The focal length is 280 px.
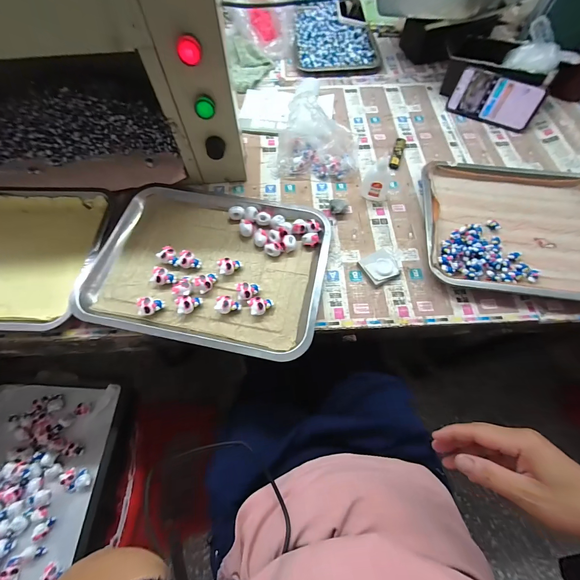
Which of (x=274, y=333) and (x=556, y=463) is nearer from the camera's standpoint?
(x=556, y=463)

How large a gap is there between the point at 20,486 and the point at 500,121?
1.14 metres

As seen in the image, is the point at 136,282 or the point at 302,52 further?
the point at 302,52

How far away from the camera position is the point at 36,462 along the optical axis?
0.52 metres

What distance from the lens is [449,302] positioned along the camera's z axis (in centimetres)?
42.8

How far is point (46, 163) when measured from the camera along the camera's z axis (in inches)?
20.76

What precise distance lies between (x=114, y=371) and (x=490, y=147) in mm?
831

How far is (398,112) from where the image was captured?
0.61 m

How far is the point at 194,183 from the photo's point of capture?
0.52 m

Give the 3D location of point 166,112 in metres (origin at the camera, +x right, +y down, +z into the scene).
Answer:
(-0.178, -0.255, 0.408)

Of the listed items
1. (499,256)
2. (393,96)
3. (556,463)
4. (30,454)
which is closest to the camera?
(556,463)

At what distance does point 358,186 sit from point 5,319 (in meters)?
0.60

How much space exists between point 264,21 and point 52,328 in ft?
2.95

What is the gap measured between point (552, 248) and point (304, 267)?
15.65 inches

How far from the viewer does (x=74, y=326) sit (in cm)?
40.7

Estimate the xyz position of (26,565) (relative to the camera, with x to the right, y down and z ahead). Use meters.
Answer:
(-0.437, 0.458, 0.470)

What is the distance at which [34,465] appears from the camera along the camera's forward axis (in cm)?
51.8

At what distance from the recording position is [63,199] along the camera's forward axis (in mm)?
496

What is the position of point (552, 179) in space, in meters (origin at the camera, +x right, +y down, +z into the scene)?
(0.464, -0.196, 0.500)

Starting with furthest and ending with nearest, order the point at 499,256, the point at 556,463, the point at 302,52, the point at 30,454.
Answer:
the point at 302,52
the point at 30,454
the point at 499,256
the point at 556,463

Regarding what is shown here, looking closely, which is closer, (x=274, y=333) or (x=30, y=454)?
(x=274, y=333)

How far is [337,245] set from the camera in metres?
0.47

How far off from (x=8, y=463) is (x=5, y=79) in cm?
71.6
